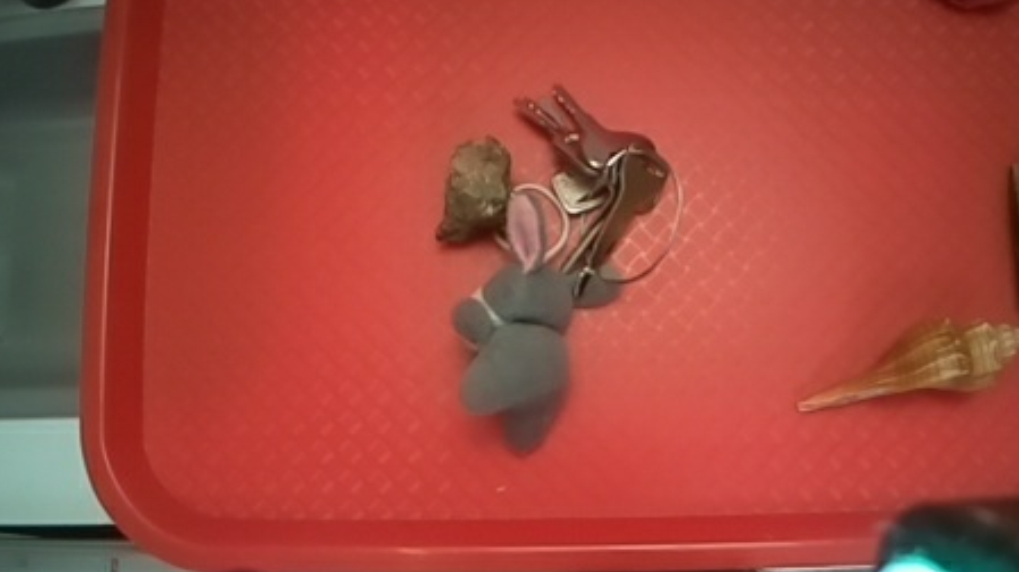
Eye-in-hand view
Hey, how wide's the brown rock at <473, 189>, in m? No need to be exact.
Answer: 0.02 m.
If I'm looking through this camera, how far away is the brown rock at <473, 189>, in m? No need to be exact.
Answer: 0.27 m.
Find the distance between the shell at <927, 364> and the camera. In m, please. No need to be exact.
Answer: 0.28 m.
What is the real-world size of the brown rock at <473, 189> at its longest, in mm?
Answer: 39 mm.
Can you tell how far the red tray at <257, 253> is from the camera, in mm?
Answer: 294 mm.
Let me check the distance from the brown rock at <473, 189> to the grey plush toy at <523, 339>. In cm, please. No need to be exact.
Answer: 6 cm.
